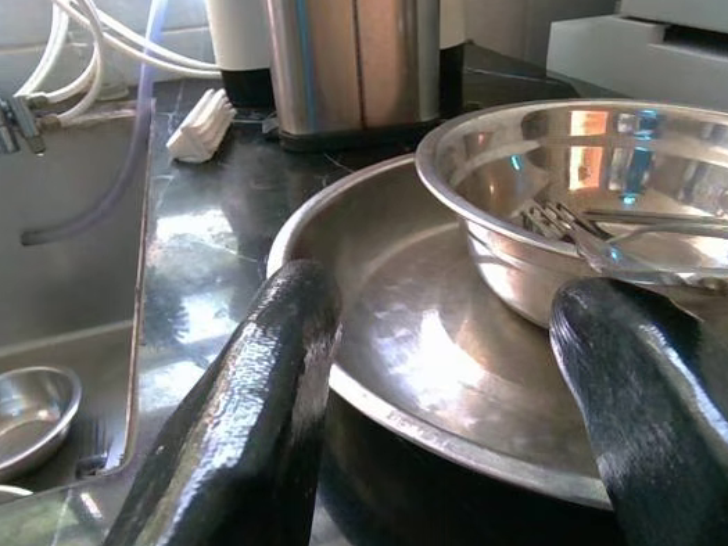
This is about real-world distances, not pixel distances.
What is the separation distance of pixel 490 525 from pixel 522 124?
0.15 meters

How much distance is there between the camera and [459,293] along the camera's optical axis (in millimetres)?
206

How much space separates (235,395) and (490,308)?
0.15 metres

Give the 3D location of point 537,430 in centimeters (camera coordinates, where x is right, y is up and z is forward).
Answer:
(4.8, -4.3, 15.2)

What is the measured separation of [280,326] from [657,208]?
0.19 meters

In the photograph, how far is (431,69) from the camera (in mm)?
351

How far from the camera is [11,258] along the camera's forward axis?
54.2 cm

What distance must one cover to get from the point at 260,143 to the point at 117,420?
11.65 inches

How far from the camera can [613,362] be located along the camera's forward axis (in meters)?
0.08

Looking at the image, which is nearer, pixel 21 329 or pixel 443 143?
pixel 443 143

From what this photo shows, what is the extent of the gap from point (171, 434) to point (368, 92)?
315mm

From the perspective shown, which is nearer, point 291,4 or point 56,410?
point 291,4

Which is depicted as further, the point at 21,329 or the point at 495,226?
the point at 21,329

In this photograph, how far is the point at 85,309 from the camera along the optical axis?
1.941 feet

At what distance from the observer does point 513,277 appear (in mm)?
172

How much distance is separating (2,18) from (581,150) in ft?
1.65

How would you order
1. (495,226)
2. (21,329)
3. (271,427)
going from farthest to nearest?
(21,329)
(495,226)
(271,427)

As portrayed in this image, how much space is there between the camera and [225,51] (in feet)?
1.44

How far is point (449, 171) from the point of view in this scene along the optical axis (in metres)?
0.20

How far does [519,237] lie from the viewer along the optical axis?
0.15m

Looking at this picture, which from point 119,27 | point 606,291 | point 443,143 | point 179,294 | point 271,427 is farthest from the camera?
point 119,27

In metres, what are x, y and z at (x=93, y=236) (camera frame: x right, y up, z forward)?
(-0.264, 0.037, 0.550)

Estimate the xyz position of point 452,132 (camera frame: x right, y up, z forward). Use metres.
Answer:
(0.034, 0.053, 0.206)
